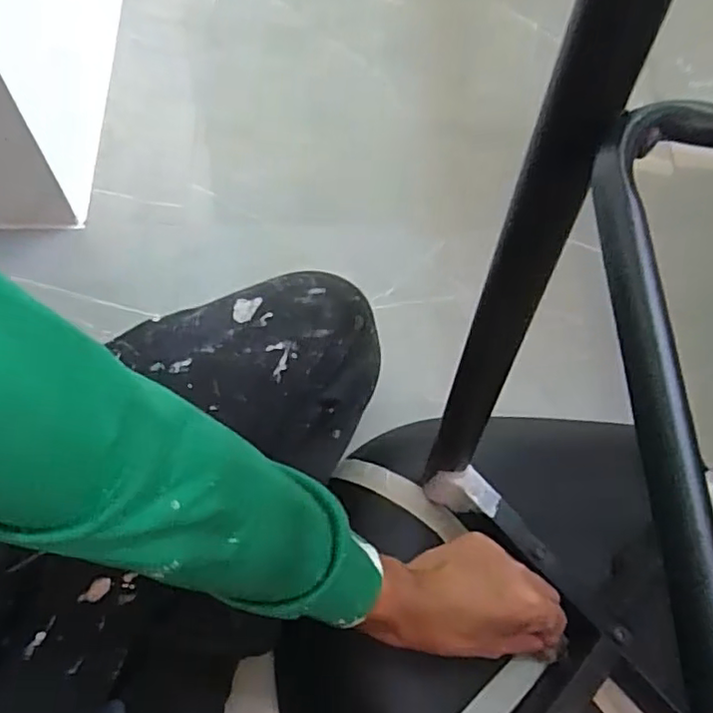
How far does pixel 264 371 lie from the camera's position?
50.8 cm

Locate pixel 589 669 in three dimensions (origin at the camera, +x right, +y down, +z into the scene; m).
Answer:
(0.169, 0.229, 0.450)

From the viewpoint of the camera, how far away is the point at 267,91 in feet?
2.850

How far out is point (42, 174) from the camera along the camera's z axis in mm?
644

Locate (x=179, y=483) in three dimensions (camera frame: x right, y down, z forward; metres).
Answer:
(-0.081, 0.058, 0.275)

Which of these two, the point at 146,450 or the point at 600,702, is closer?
the point at 146,450

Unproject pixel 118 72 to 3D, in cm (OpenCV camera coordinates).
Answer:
(-32.2, -37.8, 84.6)

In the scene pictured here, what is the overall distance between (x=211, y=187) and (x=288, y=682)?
22.37 inches

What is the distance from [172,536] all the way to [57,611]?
190 millimetres

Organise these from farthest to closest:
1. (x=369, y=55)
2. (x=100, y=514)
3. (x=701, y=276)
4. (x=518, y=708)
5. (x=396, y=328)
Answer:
(x=369, y=55), (x=701, y=276), (x=396, y=328), (x=518, y=708), (x=100, y=514)

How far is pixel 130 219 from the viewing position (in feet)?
2.415

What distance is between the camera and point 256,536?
316 mm

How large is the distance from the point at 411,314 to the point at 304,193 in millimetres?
206

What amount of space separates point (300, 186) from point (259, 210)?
60mm

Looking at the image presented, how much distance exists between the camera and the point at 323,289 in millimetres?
544

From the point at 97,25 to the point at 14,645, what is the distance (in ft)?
2.481

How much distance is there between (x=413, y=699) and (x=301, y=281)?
35.1 cm

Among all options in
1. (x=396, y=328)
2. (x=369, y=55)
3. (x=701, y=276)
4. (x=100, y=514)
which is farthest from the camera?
(x=369, y=55)

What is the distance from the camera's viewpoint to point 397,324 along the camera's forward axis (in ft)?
2.360

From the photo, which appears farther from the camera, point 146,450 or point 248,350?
point 248,350

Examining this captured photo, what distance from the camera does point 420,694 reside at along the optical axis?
1.517 feet

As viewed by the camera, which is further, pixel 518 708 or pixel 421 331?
pixel 421 331

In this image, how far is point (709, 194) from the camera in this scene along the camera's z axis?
2.636 ft
